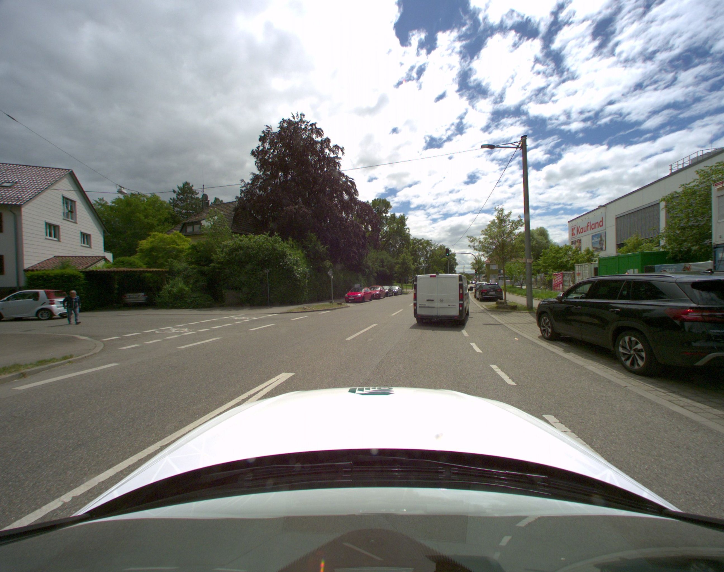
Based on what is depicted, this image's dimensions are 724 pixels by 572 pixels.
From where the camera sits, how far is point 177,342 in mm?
8447

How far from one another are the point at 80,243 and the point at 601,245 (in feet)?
200

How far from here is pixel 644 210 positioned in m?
30.0

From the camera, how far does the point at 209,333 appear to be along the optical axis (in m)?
9.91

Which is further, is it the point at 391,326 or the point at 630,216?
the point at 630,216

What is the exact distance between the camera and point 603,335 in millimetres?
5191

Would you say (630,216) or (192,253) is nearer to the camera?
(192,253)

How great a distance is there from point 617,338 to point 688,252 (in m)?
19.0

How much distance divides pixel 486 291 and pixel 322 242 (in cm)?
1552

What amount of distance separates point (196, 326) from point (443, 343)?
10773 millimetres

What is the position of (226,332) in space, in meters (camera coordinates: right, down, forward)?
(-5.28, 1.78, 10.15)

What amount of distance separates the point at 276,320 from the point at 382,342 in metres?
7.75

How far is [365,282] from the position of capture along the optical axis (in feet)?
126

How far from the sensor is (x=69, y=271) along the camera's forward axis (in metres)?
16.9

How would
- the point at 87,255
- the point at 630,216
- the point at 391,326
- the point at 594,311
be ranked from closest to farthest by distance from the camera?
the point at 594,311 → the point at 391,326 → the point at 87,255 → the point at 630,216

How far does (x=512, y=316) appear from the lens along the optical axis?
40.1 ft

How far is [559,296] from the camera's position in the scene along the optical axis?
643cm

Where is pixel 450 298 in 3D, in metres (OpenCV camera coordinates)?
(2.96, 0.51, 9.65)

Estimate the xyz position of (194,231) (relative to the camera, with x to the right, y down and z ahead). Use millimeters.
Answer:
(-18185, -5463, 28516)

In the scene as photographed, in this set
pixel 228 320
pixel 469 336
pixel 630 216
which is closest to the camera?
pixel 469 336

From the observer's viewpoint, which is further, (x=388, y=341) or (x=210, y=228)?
(x=210, y=228)

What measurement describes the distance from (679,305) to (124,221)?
2171 inches

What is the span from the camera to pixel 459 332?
340 inches
